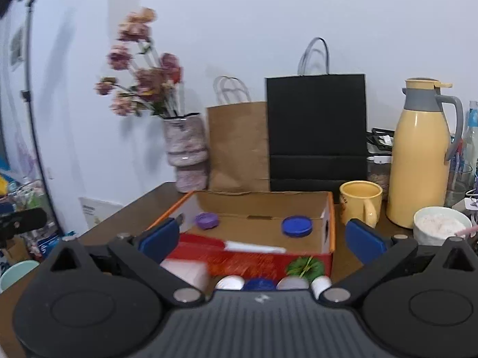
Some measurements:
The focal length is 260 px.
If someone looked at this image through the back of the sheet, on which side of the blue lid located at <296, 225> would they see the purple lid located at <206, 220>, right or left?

right

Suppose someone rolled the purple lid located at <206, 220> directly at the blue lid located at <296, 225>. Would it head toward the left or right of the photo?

right

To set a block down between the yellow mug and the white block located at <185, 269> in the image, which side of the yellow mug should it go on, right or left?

left

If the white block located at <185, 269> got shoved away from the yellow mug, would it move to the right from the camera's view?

no

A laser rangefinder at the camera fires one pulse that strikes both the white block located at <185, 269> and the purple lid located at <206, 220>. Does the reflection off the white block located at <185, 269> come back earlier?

yes

